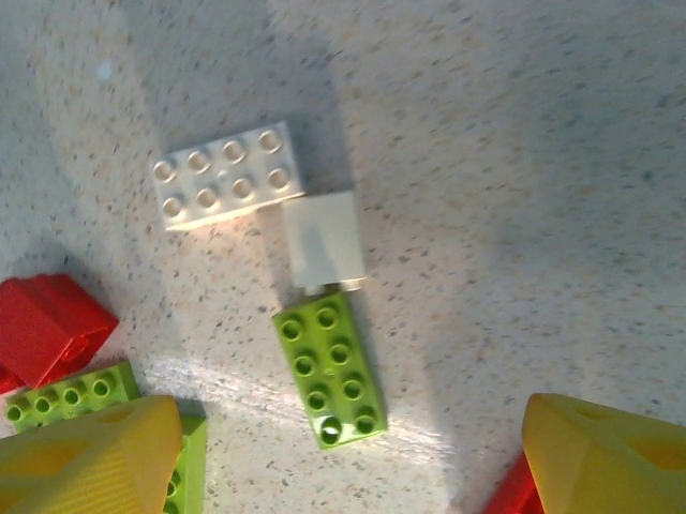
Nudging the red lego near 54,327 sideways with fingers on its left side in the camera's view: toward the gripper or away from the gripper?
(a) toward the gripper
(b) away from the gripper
(a) toward the gripper
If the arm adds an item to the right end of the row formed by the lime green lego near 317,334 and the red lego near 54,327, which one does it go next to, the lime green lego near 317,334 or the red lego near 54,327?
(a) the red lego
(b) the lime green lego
(b) the lime green lego
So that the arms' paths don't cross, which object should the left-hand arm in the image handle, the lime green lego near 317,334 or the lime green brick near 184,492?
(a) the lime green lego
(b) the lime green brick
(b) the lime green brick
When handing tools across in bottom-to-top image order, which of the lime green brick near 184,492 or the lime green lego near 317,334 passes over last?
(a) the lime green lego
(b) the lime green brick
(a) the lime green lego
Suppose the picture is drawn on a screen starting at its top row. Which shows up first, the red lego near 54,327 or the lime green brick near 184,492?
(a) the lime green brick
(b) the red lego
(b) the red lego
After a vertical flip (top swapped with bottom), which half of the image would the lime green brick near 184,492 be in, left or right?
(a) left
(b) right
(a) left
